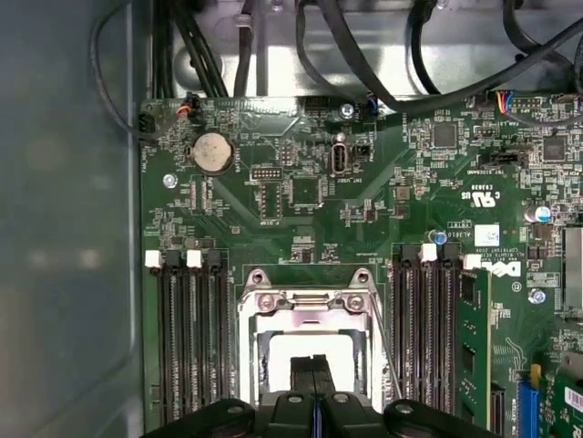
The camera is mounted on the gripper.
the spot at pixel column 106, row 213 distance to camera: 164 mm
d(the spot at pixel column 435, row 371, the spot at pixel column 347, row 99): 151 mm
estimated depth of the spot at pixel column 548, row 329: 191 mm
